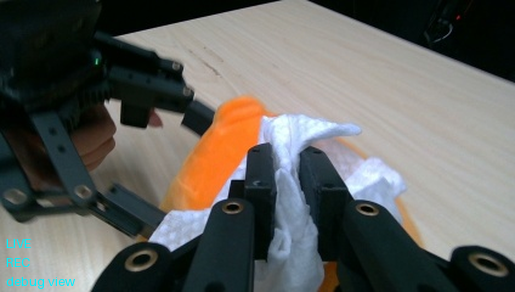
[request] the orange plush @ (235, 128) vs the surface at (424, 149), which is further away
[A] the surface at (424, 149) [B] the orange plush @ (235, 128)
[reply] [A] the surface at (424, 149)
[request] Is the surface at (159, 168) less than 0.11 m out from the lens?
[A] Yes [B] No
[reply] [B] No
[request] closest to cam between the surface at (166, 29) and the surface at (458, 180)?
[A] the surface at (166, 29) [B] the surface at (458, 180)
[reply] [B] the surface at (458, 180)
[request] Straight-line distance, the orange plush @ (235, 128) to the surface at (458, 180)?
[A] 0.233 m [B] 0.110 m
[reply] [A] 0.233 m
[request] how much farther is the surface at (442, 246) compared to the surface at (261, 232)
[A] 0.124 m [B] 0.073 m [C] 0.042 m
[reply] [A] 0.124 m
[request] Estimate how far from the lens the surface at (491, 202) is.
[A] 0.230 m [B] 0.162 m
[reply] [A] 0.230 m
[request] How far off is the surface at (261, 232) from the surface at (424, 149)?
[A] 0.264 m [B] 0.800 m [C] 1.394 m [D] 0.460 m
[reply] [A] 0.264 m
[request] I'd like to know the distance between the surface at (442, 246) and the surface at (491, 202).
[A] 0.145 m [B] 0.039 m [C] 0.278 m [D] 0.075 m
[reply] [D] 0.075 m
